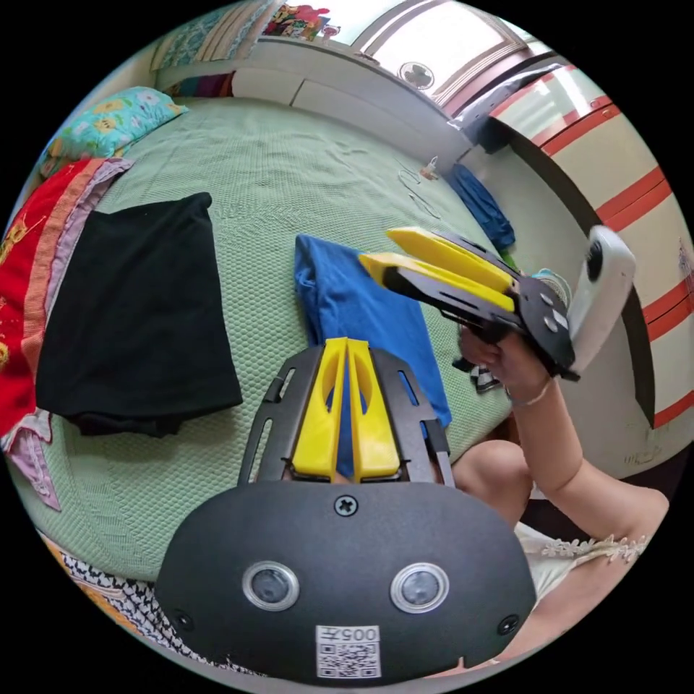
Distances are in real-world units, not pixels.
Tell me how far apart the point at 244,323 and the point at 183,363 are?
0.345 feet

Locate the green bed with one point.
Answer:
(289, 160)

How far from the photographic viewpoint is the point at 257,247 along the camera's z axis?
30.8 centimetres

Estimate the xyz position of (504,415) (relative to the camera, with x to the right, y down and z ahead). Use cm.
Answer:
(57.7, 23.4, 60.5)

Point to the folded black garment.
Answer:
(137, 310)

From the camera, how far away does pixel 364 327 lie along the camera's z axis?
0.356m

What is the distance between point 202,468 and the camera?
0.200 m

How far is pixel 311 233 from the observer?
0.378m

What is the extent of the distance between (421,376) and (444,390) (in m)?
0.098

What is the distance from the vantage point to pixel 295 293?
32.1 cm

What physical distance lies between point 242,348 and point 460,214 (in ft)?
5.175

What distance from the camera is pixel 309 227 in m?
0.382

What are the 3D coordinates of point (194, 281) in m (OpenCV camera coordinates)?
(-0.222, -0.101, 0.229)

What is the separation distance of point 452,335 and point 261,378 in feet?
1.635

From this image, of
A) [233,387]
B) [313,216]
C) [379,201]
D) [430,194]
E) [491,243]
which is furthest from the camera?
[491,243]

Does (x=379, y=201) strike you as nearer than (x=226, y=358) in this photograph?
No

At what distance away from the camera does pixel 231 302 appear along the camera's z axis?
26.6 cm

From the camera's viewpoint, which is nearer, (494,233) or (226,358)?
(226,358)

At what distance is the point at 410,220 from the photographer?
622 millimetres
